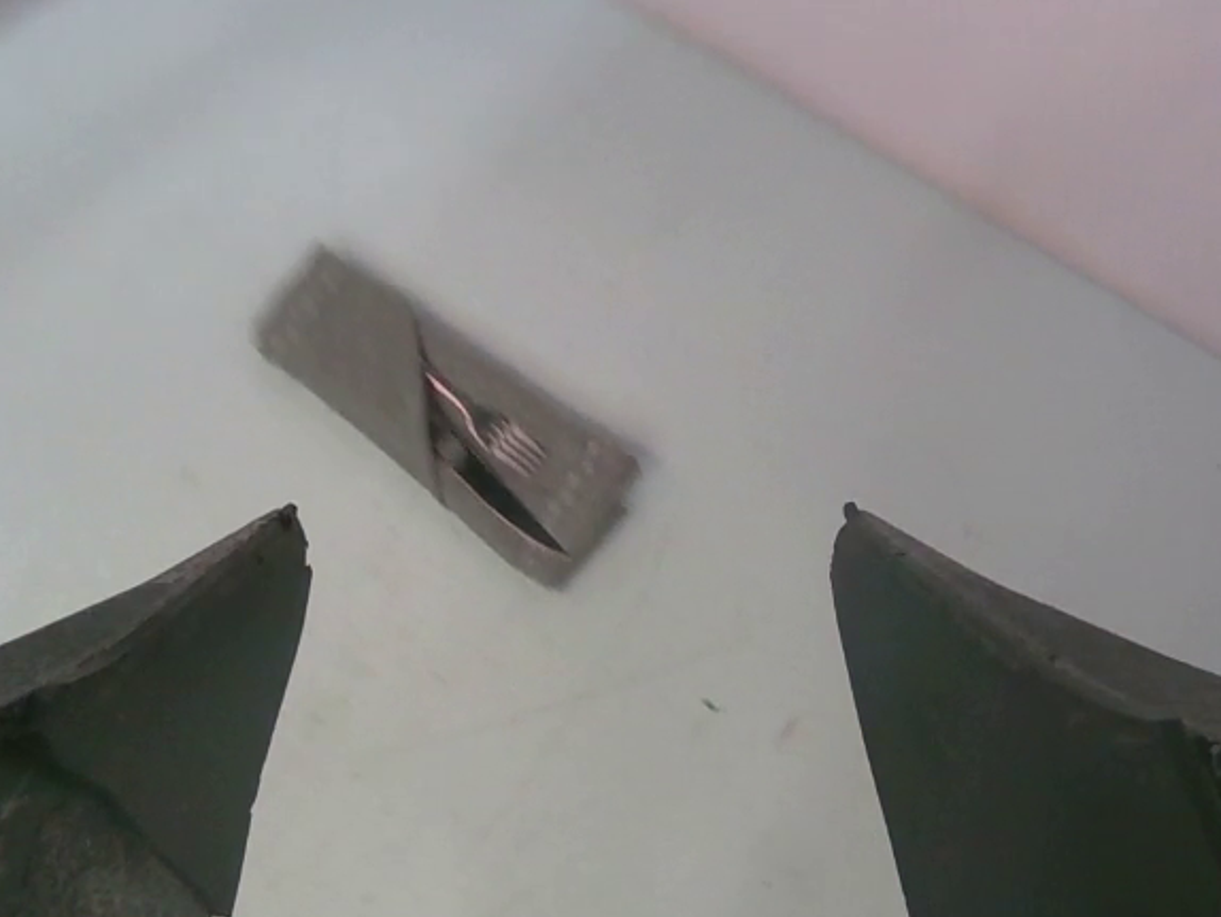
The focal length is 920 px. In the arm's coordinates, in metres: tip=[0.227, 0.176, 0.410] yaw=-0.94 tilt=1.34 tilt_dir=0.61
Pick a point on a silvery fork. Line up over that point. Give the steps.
Silvery fork: pixel (498, 432)
Going straight down, the gripper lands at: (506, 765)
Error right in the image ≈ -0.012 m
Error up in the image ≈ 0.192 m
Image right, in the arm's axes = (cos(yaw), sin(yaw)) = (cos(-0.94), sin(-0.94)) = (0.590, -0.808)
Image up, in the arm's axes = (-sin(yaw), cos(yaw)) = (0.808, 0.590)
Move = error right × image right + error up × image up = -0.012 × (0.590, -0.808) + 0.192 × (0.808, 0.590) = (0.148, 0.123) m
Goal = tip + move = (0.227, 0.176) + (0.148, 0.123) = (0.375, 0.299) m
Distance to move = √(0.148² + 0.123²) = 0.192 m
Lined up before the move (within 0.02 m)? 0.192 ≥ 0.02, so no
